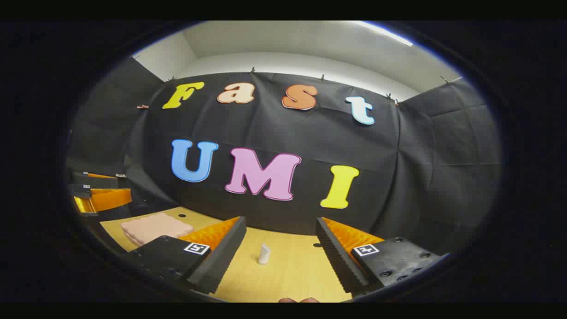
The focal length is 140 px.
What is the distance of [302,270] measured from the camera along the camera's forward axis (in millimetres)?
400

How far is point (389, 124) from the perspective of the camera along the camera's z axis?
0.75 metres

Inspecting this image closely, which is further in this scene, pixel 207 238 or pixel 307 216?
pixel 307 216

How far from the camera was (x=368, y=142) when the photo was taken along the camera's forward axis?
2.432ft

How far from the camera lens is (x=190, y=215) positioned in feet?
2.36

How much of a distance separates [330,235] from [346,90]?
103.1 centimetres

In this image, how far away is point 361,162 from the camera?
2.403ft

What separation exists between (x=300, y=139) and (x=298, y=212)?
45.7cm

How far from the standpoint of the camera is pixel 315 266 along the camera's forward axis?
0.43m

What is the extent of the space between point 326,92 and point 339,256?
0.96m

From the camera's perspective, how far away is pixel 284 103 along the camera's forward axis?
0.79 metres

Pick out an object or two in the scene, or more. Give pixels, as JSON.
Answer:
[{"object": "small tube", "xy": [264, 254]}]

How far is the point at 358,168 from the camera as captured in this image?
730mm

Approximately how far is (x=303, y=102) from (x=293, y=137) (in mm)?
277

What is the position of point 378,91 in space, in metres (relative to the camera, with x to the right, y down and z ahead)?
(0.850, -0.738, 0.833)

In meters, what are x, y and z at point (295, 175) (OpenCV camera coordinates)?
(0.063, 0.095, 0.736)

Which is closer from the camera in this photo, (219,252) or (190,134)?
(219,252)
